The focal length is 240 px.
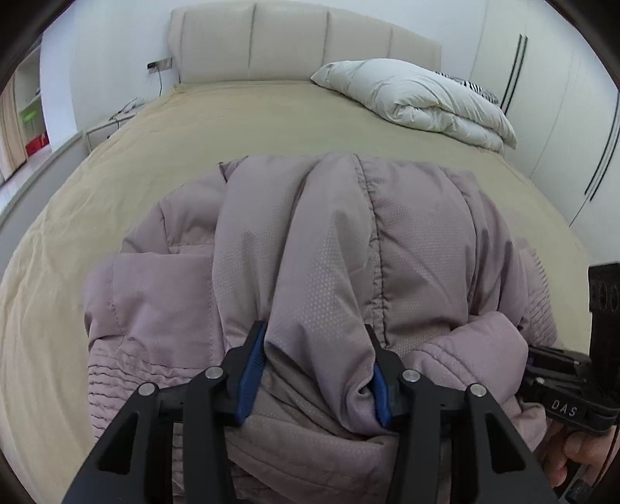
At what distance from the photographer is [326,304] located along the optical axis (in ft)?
0.325

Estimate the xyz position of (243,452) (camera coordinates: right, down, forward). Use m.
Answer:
(-0.029, 0.080, 0.076)

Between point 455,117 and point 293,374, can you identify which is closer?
point 293,374

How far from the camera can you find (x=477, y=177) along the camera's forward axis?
52.0 centimetres

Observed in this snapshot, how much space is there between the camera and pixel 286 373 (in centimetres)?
10.1

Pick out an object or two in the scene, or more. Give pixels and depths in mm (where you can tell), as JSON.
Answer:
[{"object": "tan bed", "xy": [163, 163], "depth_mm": 341}, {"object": "headboard", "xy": [293, 44]}]

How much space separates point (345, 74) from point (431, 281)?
123.0cm

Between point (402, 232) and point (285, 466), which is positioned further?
point (402, 232)

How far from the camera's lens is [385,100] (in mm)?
686

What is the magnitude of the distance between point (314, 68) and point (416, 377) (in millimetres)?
1740

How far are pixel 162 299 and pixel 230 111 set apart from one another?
0.713 meters

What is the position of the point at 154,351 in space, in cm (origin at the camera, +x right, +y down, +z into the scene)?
(-10.4, 5.7, 12.7)

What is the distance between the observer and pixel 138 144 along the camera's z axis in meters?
0.413

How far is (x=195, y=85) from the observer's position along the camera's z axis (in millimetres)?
1039

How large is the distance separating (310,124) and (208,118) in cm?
29.7

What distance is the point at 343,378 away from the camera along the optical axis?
0.088 meters

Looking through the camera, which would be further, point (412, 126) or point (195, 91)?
point (195, 91)

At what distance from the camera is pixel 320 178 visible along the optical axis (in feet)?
0.464
